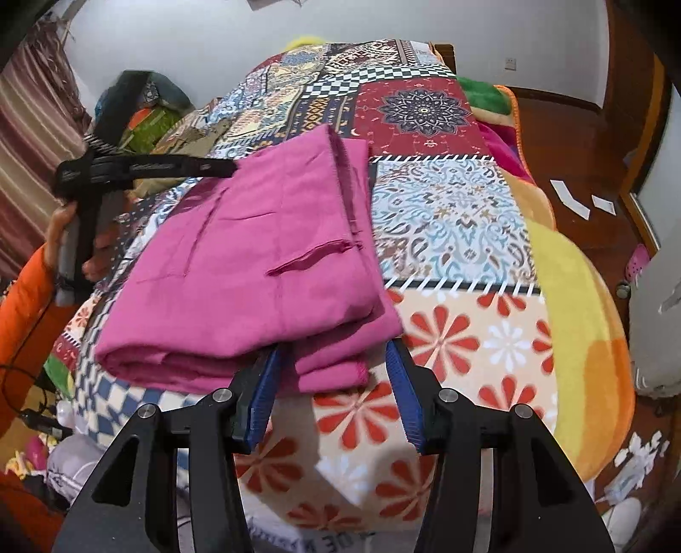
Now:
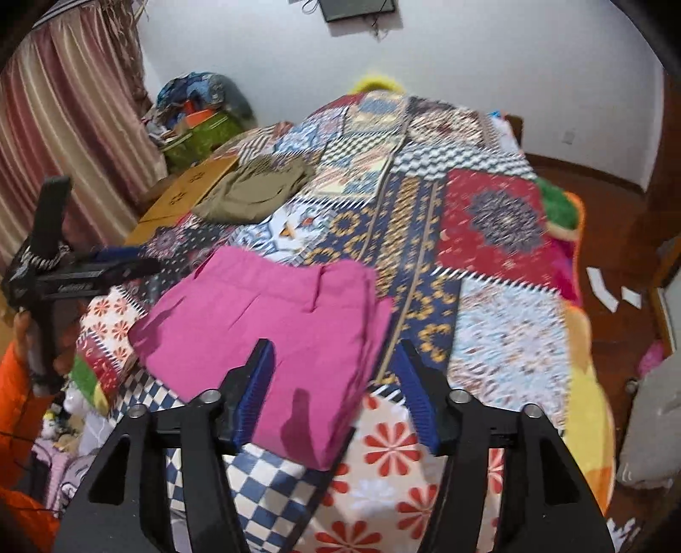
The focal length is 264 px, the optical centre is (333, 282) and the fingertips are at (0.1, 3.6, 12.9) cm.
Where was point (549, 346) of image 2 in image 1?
[489, 199]
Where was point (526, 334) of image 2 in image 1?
[456, 191]
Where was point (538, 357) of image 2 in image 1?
[477, 210]
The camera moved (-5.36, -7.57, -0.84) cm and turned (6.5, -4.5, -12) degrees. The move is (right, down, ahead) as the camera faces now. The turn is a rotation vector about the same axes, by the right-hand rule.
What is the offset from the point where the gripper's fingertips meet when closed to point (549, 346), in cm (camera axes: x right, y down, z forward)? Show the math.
Match in image 1: (489, 199)
Lens distortion: too large to triangulate
Depth by eye ≈ 17.6 cm
Right of the camera ≈ 19.9 cm
Down from the camera ≈ 5.9 cm
From the fingertips = (right, down, depth) - fingertips = (19.9, 5.9, 17.6) - (0.1, 3.6, 12.9) = (19.8, 2.3, 4.7) cm
Would the fingertips close on that exact spot? no
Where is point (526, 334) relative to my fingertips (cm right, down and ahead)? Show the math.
Match in image 1: (456, 191)
Lens distortion: too large to triangulate
Depth by eye ≈ 19.1 cm
Right of the camera ≈ 17.7 cm
Down from the camera ≈ 4.8 cm
From the fingertips = (right, down, depth) - fingertips = (17.7, 4.8, 19.1) - (0.1, 3.6, 12.9) = (17.6, 1.2, 6.2) cm
Would the fingertips close on that exact spot? no
